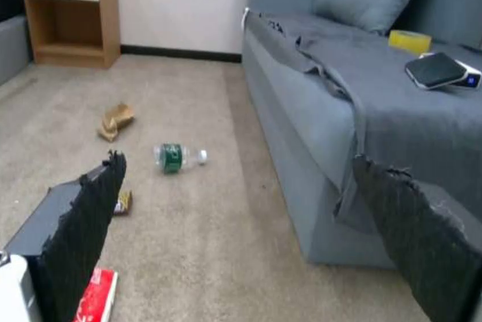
What is the longest dimension of the bottle seen at (172, 157) (inches)? Number only. 6.7
For this image, determine the depth of the bottle seen at (172, 157). In inches, please. Number only. 33.1
